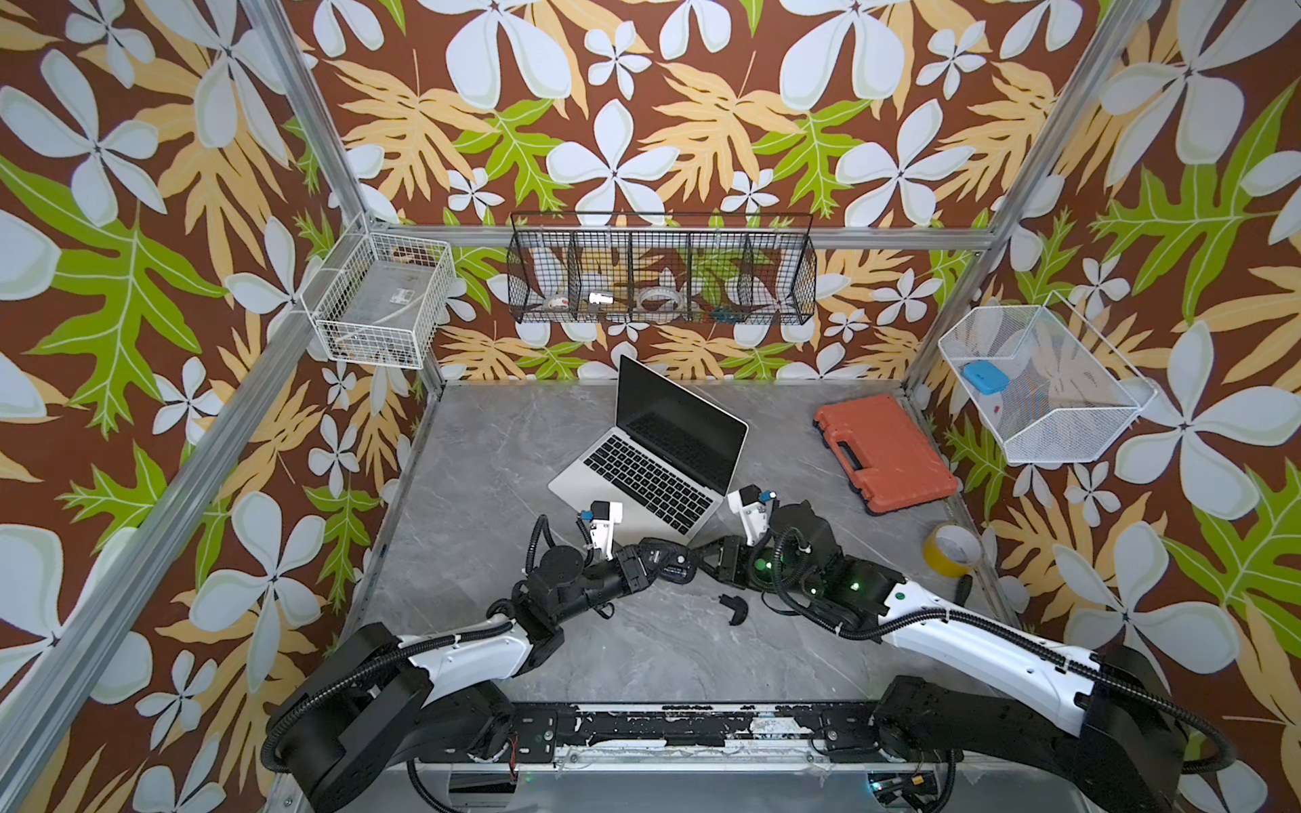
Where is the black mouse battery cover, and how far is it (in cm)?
(738, 604), 88.2 cm
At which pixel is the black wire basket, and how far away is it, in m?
(589, 267), 0.986 m
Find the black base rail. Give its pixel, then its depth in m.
(608, 734), 0.764 m
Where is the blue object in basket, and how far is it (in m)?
(987, 377), 0.870 m
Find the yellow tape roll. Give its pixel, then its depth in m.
(951, 550), 0.948 m
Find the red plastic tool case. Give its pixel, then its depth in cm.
(885, 462), 101.5 cm
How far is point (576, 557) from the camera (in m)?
0.648
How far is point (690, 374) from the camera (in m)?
1.254
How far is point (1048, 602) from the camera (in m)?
0.835
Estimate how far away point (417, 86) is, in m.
0.766
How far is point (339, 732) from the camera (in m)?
0.422
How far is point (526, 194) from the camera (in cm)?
90.1
